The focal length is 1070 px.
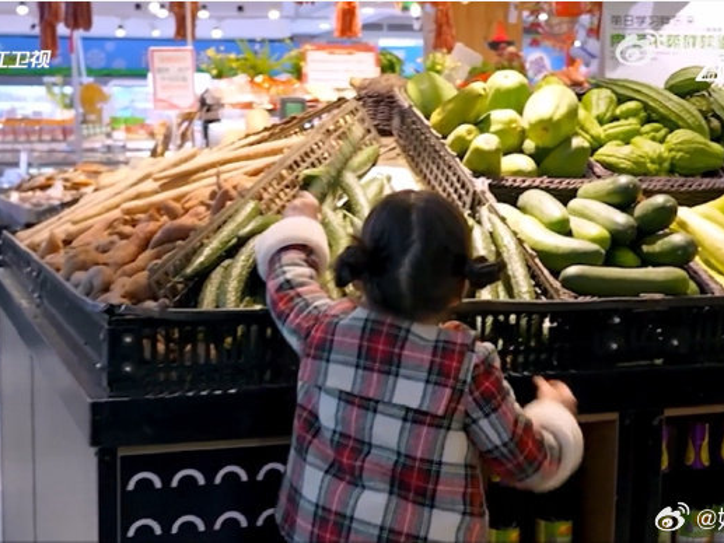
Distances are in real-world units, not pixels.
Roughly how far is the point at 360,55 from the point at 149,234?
7.36ft

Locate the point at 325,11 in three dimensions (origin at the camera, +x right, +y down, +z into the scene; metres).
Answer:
(-0.49, -3.46, 14.25)

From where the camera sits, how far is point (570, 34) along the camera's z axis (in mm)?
8267

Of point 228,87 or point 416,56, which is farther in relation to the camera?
point 416,56

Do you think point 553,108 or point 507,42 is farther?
point 507,42

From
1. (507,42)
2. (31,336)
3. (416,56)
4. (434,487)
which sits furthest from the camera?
(416,56)

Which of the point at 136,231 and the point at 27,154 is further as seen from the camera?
the point at 27,154

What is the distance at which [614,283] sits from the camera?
2.10 meters

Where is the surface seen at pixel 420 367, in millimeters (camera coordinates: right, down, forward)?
(88, 144, 1609)

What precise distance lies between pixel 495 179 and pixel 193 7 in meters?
5.03

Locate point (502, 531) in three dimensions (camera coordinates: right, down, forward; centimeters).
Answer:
(28, 52, 215)

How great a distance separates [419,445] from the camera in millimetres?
1617

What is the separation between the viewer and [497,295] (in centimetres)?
207

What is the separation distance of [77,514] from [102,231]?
731 millimetres

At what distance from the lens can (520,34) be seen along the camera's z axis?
8.67 m

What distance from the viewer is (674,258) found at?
2.21 meters

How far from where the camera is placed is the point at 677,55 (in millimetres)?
3235

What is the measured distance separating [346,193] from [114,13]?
1137 centimetres

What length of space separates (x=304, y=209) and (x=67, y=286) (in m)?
0.52

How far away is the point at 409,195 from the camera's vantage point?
1632 mm

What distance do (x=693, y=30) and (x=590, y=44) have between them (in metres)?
5.56

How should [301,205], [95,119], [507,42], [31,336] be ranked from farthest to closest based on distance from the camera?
[95,119], [507,42], [31,336], [301,205]

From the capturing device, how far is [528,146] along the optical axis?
8.55ft
